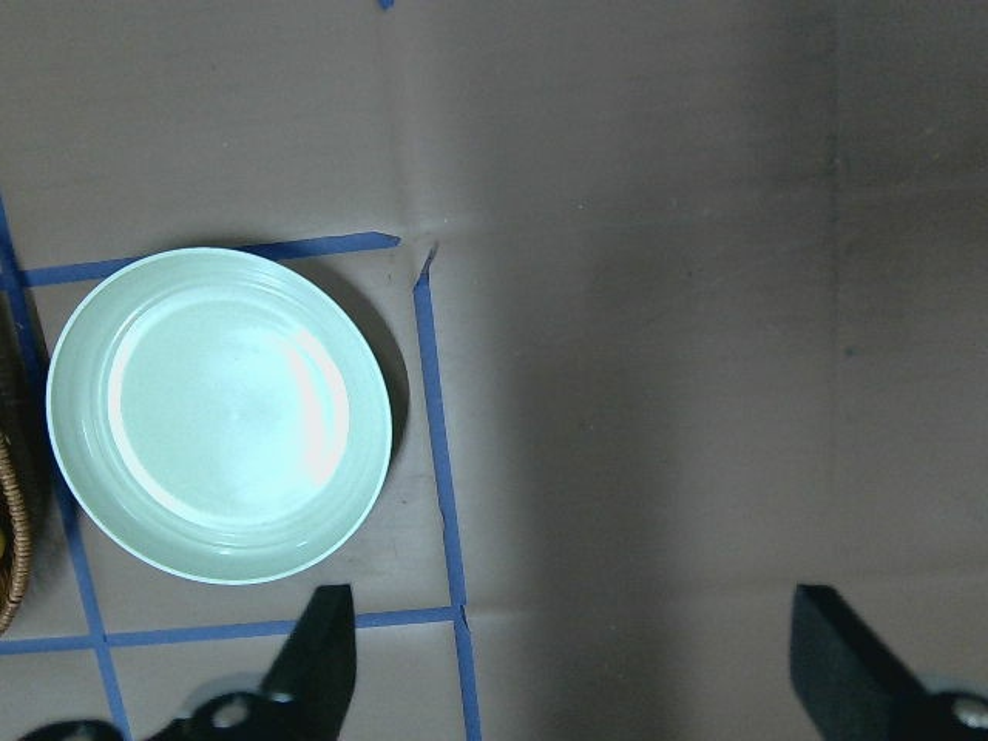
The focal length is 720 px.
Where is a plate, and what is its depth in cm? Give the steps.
Location: (221, 412)
Edge pixels: (60, 336), (378, 495)
Span in the image = √((378 - 60)² + (495 - 336)²) = 356 px
True span ≈ 19.8 cm
Depth = focal length × true span / span in the image = 720 × 19.8 / 356 = 40.0 cm
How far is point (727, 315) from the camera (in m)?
0.414
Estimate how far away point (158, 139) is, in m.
0.399
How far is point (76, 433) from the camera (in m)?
0.414
